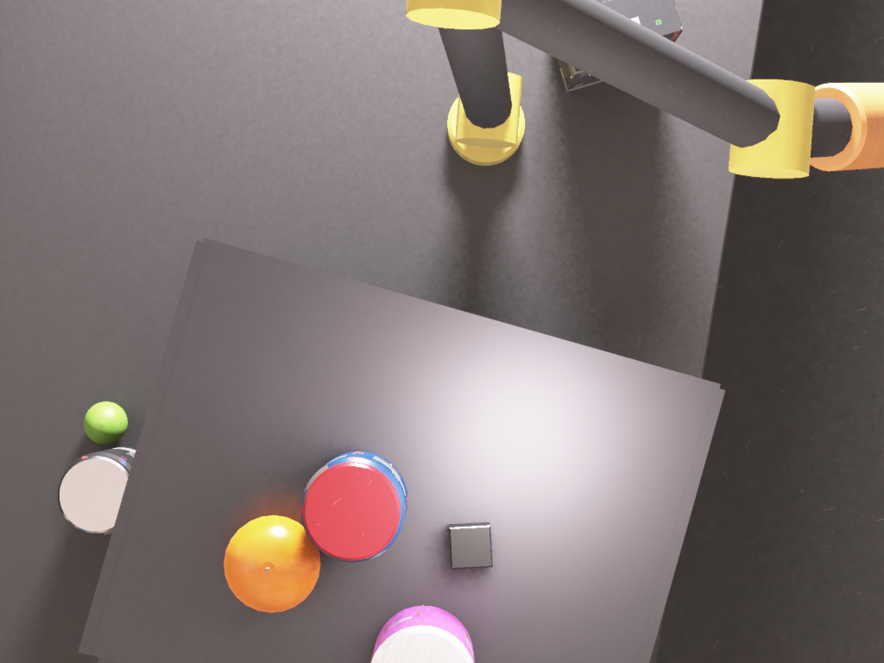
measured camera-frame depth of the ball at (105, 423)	1.68 m.
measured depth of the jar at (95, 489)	1.58 m.
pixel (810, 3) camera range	2.38 m.
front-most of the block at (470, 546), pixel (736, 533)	The block at (470, 546).
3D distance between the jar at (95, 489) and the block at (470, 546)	0.47 m.
